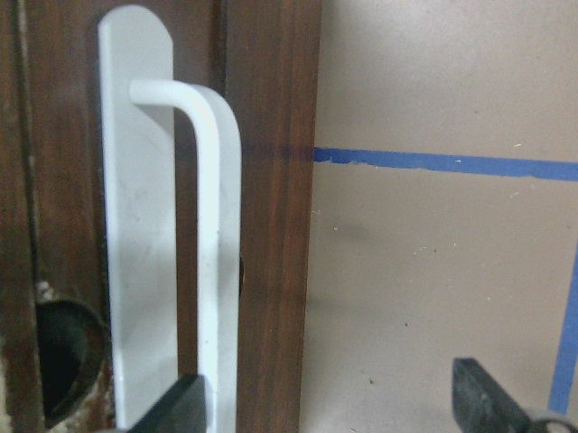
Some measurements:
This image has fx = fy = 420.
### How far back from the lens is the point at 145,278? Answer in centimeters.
Looks like 13.8 cm.

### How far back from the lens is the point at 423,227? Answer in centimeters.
Looks like 25.8 cm.

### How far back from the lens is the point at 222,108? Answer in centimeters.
Looks like 12.1 cm.

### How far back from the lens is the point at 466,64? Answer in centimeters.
Looks like 23.5 cm.

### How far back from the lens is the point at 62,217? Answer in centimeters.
Looks like 11.3 cm.

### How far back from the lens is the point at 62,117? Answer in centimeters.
Looks like 11.0 cm.

